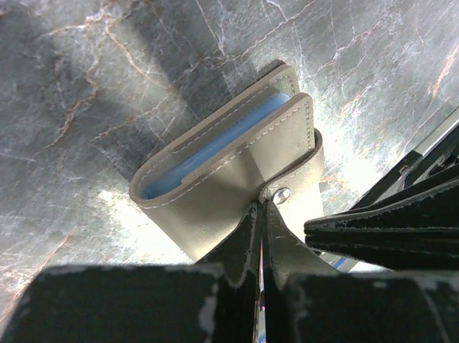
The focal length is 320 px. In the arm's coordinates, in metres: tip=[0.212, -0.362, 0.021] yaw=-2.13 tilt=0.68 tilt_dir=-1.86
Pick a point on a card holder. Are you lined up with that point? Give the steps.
Card holder: pixel (202, 195)
Where the gripper would land if lowered straight down: (241, 187)
Offset right in the image ~ -0.028 m
Offset up in the image ~ 0.028 m, ignoring height (the point only appears below the landing spot because of the viewpoint)
Image right, in the arm's axes = (cos(yaw), sin(yaw)) = (cos(-2.13), sin(-2.13)) = (-0.531, -0.848)
Image up, in the arm's axes = (-sin(yaw), cos(yaw)) = (0.848, -0.531)
Move = offset right * image right + offset up * image up = -0.028 * (-0.531, -0.848) + 0.028 * (0.848, -0.531) = (0.039, 0.009) m
New position = tip + move = (0.212, -0.362) + (0.039, 0.009) = (0.251, -0.353) m
Distance to move = sqrt(0.039**2 + 0.009**2) = 0.040 m
Lined up (within 0.02 m)? 0.040 >= 0.02, so no
